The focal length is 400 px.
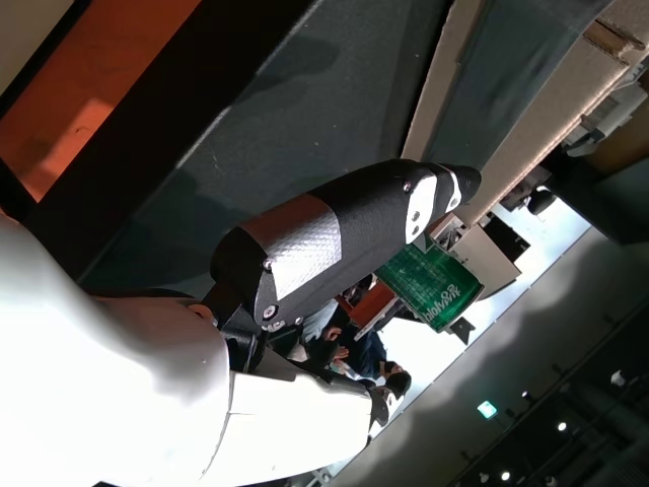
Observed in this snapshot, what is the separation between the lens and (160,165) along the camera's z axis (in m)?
0.147

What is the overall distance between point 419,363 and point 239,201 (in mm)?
5239

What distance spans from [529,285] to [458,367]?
133.0 cm

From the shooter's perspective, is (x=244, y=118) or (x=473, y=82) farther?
(x=473, y=82)

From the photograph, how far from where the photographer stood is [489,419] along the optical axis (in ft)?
16.074

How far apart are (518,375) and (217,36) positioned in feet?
18.089

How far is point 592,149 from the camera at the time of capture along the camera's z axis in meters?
4.183

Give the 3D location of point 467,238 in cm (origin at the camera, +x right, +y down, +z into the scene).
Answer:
(78.8, -4.0, 223.4)

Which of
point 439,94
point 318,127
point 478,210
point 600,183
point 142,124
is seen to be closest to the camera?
point 142,124

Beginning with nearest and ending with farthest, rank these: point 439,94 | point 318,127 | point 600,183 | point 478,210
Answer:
point 318,127 → point 439,94 → point 478,210 → point 600,183

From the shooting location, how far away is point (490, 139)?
0.264 m

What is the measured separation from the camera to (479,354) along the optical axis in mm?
4920

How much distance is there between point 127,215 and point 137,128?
0.033 metres

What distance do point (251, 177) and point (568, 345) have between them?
551.7cm

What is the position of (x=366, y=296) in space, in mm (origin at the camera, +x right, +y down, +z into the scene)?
(176, 230, 1807)

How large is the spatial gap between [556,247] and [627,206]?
820 mm

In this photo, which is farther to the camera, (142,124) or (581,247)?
(581,247)

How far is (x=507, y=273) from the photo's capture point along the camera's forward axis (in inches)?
81.27

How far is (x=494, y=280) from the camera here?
2148 mm

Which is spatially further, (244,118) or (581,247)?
(581,247)

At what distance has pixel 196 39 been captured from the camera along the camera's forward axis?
0.475 feet

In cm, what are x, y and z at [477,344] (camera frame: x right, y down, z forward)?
(185.1, 122.0, 491.8)

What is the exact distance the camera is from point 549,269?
4752 millimetres
